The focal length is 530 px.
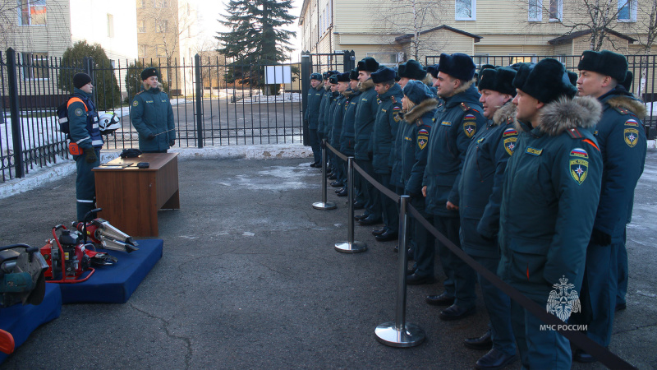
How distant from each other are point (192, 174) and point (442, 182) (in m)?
7.84

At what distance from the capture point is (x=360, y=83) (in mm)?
7250

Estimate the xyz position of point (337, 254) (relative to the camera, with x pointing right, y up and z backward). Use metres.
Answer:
(0.09, -0.76, -5.82)

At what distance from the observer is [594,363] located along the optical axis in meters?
3.48

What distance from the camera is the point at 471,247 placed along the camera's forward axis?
11.3 ft

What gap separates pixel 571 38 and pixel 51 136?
76.1 feet

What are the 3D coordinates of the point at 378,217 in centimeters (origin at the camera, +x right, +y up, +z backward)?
(67, -44, -718)

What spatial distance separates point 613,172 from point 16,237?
6493 millimetres

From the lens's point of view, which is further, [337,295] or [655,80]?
[655,80]

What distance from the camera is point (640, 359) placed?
349 cm

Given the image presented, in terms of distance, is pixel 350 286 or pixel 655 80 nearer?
pixel 350 286

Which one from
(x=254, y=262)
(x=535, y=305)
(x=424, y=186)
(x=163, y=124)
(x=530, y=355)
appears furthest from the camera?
(x=163, y=124)

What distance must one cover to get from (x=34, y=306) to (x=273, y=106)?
2906 cm

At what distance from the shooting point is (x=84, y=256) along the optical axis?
14.9 ft

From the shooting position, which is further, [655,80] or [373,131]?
[655,80]

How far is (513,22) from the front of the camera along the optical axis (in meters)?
27.6

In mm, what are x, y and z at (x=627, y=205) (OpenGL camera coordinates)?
(1952, -137, -3471)

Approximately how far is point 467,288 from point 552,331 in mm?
1609

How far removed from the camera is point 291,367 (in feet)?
11.3

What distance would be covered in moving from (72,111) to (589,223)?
623cm

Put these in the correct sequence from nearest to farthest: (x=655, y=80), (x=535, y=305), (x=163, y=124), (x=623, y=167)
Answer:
(x=535, y=305) → (x=623, y=167) → (x=163, y=124) → (x=655, y=80)

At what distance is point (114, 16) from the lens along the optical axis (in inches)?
1310

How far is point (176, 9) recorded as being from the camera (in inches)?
1977
